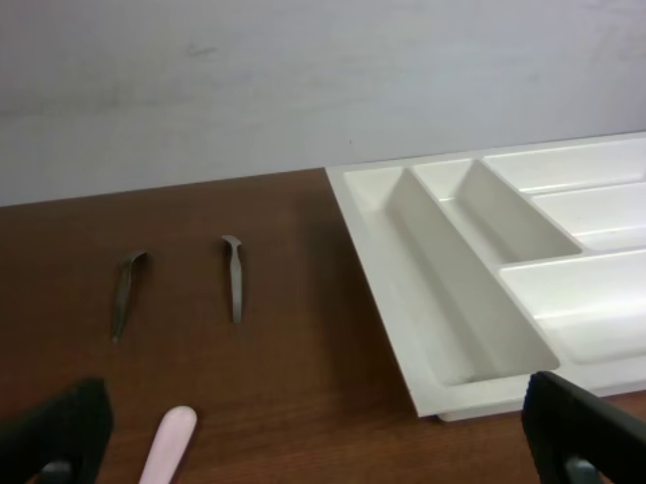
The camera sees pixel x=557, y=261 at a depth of three hundred twenty-eight millimetres.
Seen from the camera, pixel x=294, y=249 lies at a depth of four hundred fifty-one millimetres.
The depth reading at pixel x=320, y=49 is five hundred fifty millimetres.
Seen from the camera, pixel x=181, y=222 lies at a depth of five hundred thirteen millimetres.
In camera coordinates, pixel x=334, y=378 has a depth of three hundred nine millimetres.
